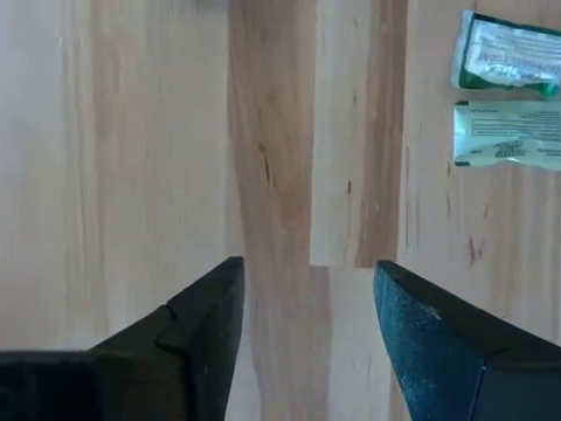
**Compared to pixel x=187, y=292, how much farther from the lens is pixel x=156, y=59 in inches? Round it. Just the number.**
5

**Which is at less depth: pixel x=181, y=296 or pixel x=270, y=22?**
pixel x=181, y=296

**does pixel x=147, y=276 exceed 15 inches in distance from the camera**
nope

**What is the distance between the camera and pixel x=527, y=30 in inches? Round it. Just the number.**
7

**Between pixel x=147, y=276 and pixel x=187, y=292, how far is it in inches? Round it. Just the number.**
5

**For this image, determine the depth of pixel x=365, y=332. [inches] Round it. Just the number.**
8

